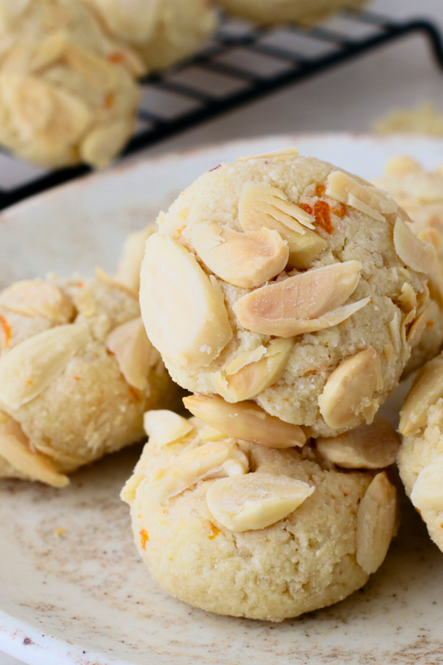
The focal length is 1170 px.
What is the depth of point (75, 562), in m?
0.194
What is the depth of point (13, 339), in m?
0.204
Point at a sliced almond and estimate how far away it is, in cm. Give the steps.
Location: (181, 305)
Edge pixels: (155, 233), (205, 365)
Size in the image = sqrt((205 - 155)^2 + (365 - 233)^2) = 141 px
True size ≈ 2.0 cm
Depth = focal length * true size / size in the image = 1170 * 2.0 / 141 = 16.6 cm
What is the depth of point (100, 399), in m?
0.202
